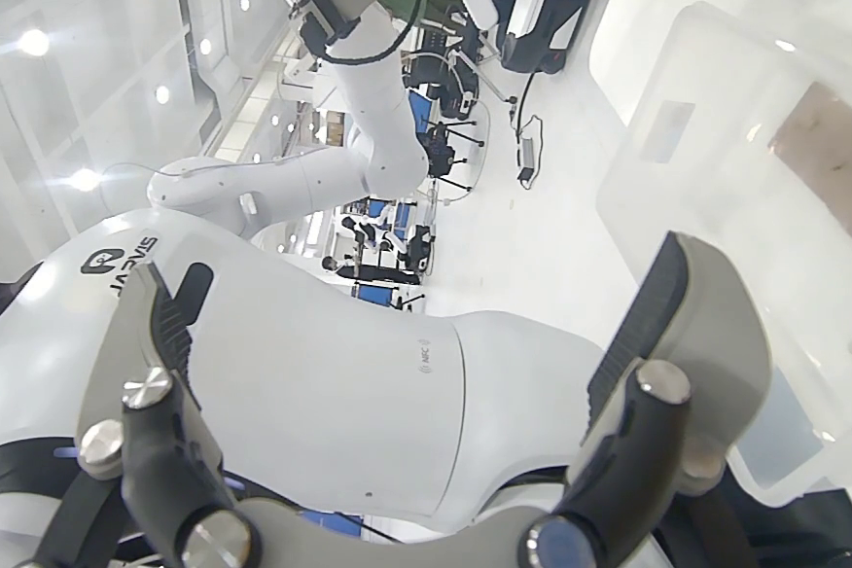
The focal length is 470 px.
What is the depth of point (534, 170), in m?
2.56
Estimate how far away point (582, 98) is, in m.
2.15
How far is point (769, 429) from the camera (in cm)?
34.0
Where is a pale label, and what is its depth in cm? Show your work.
Location: (666, 118)
Edges: (653, 162), (679, 102)
Apparent size = sqrt((679 - 653)^2 + (162 - 102)^2) = 65 px
Real size: about 5.9 cm
Depth = focal length * real size / apparent size = 470 * 5.9 / 65 = 42.7 cm
